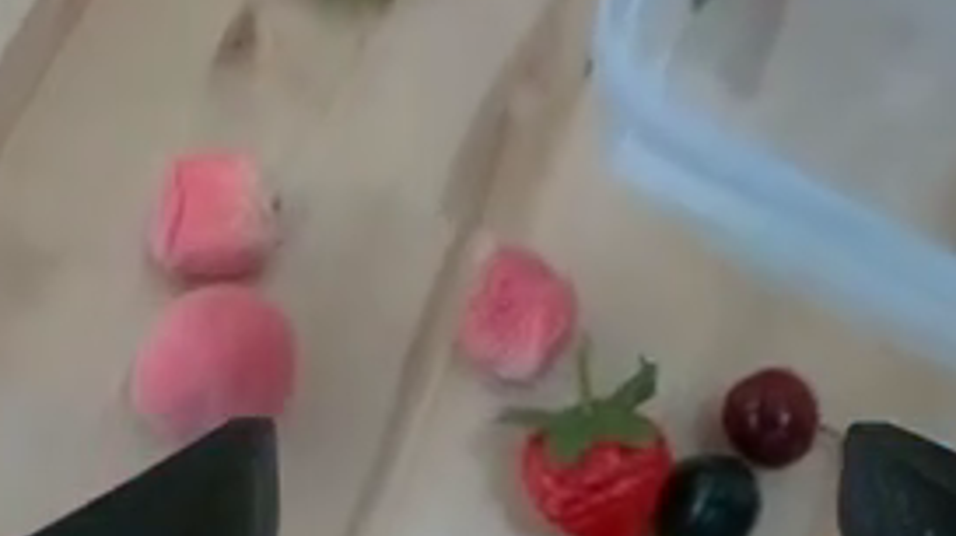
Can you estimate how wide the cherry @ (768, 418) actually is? 0.8 inches
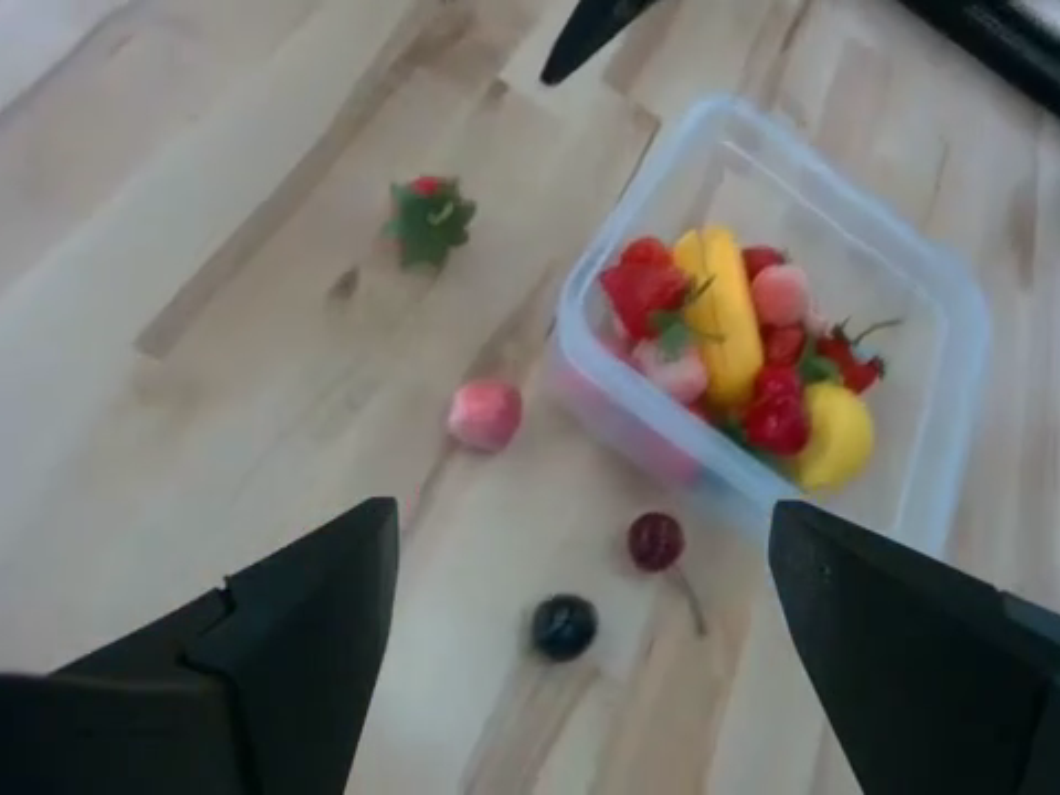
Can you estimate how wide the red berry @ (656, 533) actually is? 0.8 inches
